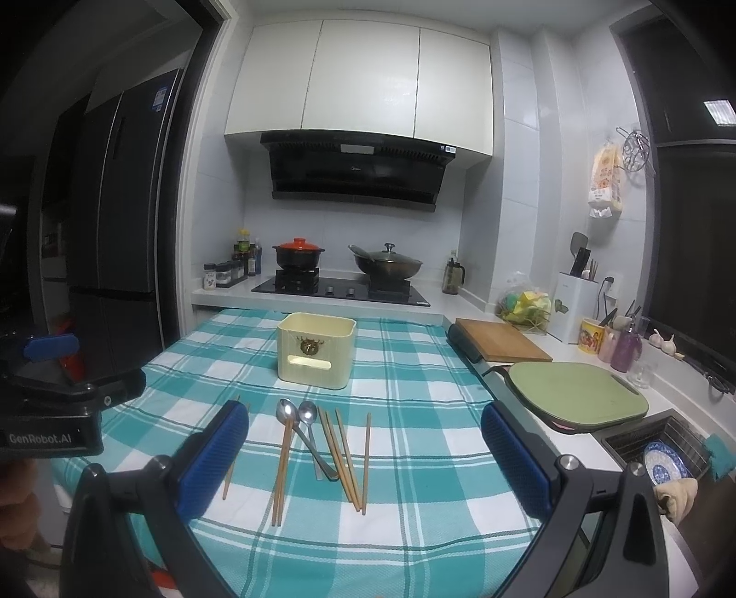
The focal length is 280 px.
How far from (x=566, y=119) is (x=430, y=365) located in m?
1.18

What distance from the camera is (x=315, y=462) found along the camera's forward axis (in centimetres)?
38.7

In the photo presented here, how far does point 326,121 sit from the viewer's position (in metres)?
1.01

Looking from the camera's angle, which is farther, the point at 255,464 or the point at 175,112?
the point at 175,112

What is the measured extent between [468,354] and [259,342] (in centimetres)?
60.0

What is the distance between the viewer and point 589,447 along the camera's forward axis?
1.075 feet

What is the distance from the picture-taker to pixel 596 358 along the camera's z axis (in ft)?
2.35

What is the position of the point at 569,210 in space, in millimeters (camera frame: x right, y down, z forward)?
(830, -435, 853)

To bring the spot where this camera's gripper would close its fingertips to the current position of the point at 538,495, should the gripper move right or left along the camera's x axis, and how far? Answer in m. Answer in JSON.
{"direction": "right", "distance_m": 0.054}

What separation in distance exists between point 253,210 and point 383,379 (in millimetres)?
1308

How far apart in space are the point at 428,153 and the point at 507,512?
1.28 metres

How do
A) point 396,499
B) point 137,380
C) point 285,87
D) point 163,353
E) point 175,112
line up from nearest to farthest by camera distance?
point 137,380 < point 396,499 < point 163,353 < point 175,112 < point 285,87

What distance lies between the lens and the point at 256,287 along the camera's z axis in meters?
1.18

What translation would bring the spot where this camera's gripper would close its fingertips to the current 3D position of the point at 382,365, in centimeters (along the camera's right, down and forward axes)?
(5.0, 8.6, 60.0)

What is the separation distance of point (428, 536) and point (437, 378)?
0.45 meters

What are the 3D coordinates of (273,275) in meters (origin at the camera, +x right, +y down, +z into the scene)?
(-0.509, -0.244, 1.535)

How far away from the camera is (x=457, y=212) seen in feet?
4.89

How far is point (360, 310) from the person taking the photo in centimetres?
105.1

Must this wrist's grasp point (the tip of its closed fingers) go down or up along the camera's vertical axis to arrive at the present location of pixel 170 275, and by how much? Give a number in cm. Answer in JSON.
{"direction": "up", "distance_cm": 20.7}

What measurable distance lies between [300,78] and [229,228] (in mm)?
844

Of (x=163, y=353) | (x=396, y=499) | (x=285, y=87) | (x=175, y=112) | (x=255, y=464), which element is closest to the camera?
(x=396, y=499)

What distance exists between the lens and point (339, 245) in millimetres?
1551

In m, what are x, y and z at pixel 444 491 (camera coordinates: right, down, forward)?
(0.118, 0.252, 0.344)

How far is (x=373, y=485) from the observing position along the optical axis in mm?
354

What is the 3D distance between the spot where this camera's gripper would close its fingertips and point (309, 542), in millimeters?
260

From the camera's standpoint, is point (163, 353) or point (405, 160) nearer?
point (163, 353)

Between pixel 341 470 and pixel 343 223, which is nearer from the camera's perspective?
pixel 341 470
